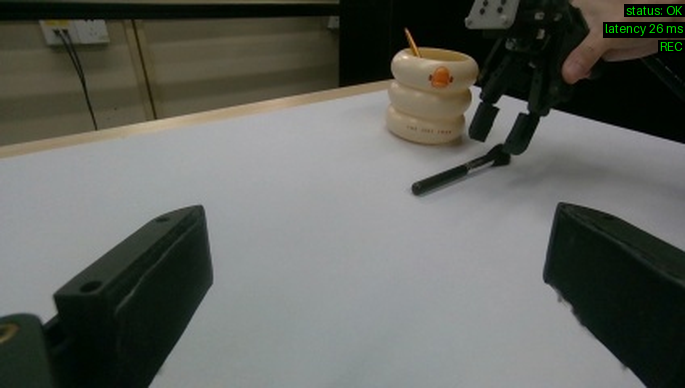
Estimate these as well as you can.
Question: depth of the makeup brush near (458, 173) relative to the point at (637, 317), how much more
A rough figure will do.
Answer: 29 centimeters

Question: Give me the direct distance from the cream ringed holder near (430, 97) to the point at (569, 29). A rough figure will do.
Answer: 14 centimeters

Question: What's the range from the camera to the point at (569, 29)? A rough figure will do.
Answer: 30 centimeters

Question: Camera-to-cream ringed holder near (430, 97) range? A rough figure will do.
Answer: 40 centimeters

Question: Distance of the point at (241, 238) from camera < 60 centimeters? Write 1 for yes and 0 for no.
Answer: 1

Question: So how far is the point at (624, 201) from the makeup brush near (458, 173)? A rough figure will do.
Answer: 17 centimeters

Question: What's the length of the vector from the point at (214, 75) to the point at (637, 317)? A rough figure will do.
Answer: 166 centimeters

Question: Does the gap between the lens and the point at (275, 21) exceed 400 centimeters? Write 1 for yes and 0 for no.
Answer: 0

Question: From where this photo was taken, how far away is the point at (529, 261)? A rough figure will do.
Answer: 26 centimeters

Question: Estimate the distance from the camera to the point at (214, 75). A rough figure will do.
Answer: 151 centimeters

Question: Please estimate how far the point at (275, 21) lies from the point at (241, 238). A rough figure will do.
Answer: 157 centimeters

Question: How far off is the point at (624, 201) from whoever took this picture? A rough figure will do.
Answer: 35 centimeters

